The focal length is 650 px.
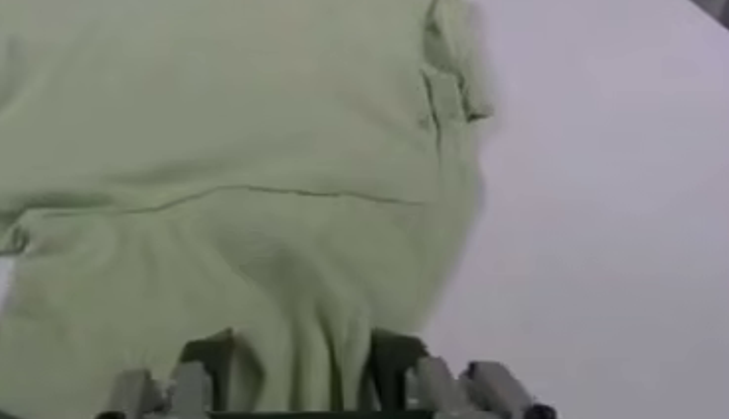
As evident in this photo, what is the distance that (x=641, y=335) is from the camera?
0.933 feet

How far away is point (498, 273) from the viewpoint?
12.02 inches

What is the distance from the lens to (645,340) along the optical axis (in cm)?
28.3

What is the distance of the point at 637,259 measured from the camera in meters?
0.320

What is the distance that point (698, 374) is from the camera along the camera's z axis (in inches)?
10.70
